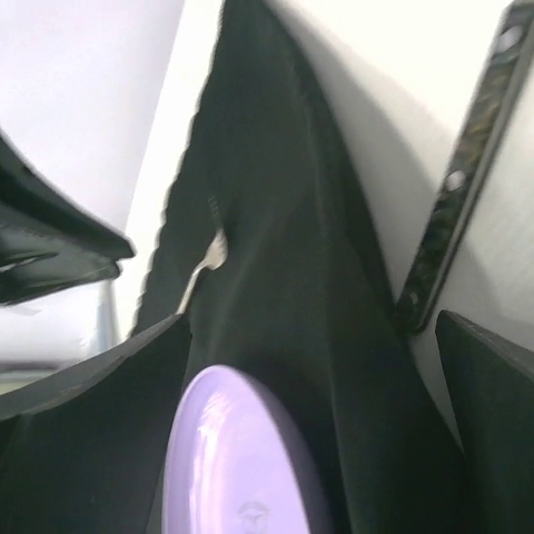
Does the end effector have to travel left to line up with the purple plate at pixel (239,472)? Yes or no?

yes

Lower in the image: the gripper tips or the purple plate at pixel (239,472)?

the purple plate at pixel (239,472)

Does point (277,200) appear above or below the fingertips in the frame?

above

